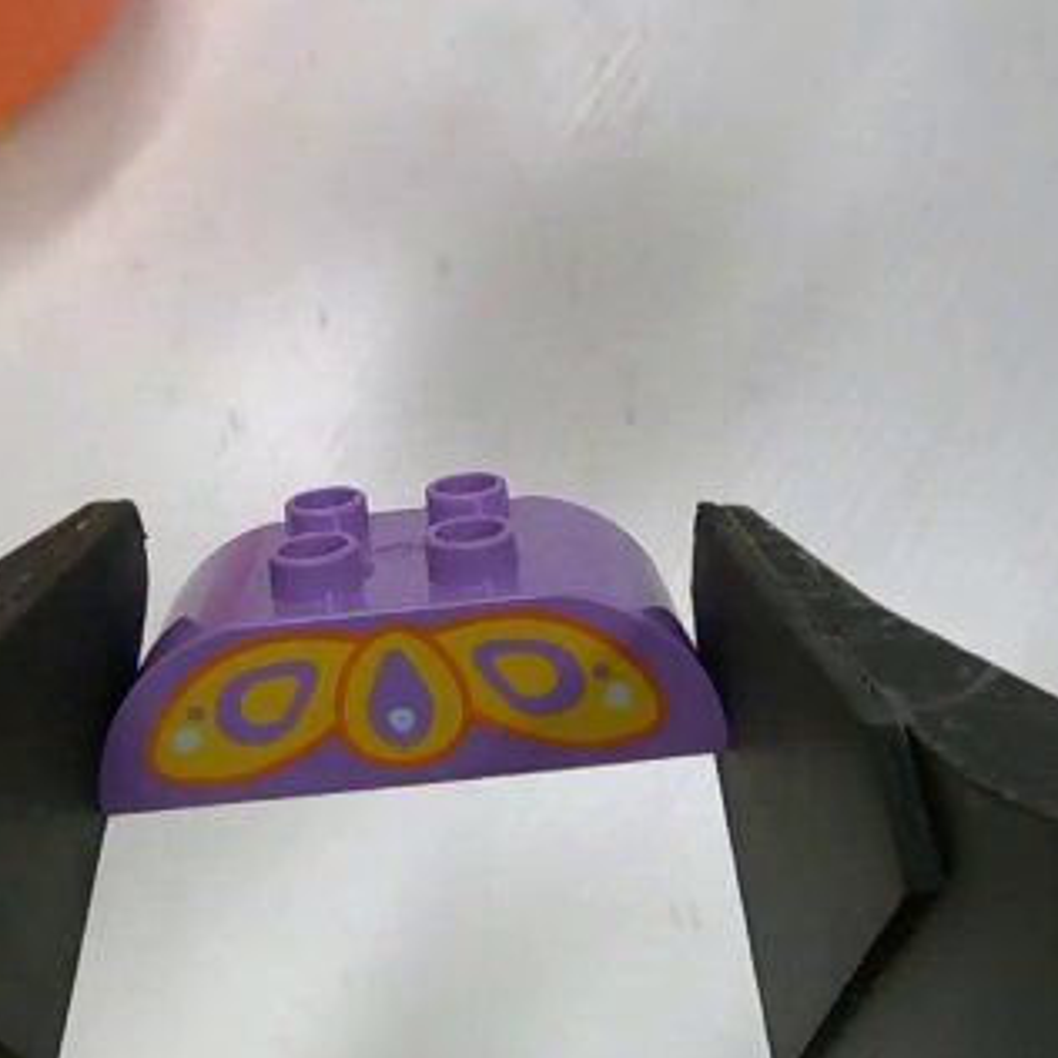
(1) What's the biggest dimension of the purple patterned brick? Answer in cm. Roughly is fine.
Solution: ~5 centimetres
